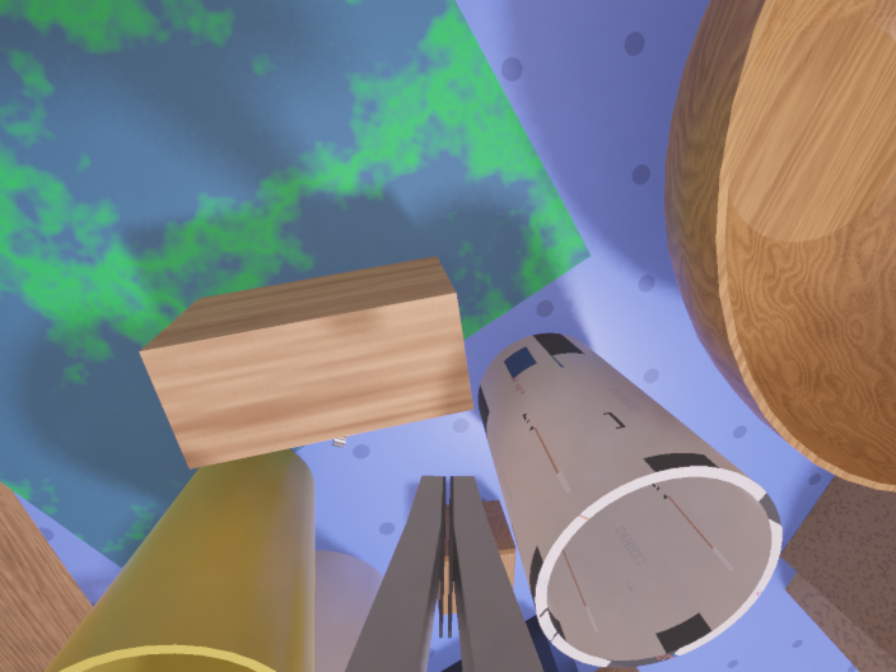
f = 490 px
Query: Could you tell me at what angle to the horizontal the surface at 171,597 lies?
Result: 84°
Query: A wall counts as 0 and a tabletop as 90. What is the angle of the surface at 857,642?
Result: 0°
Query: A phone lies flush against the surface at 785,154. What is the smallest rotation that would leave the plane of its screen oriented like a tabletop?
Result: 0°
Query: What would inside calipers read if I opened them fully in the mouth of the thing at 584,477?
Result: 7 cm
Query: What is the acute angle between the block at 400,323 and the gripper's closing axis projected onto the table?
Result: 9°
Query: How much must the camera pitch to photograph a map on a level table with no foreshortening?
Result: 23°
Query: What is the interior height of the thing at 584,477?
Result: 11 cm
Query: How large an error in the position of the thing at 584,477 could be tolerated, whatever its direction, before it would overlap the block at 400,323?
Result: 2 cm
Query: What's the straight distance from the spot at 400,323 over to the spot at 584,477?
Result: 7 cm
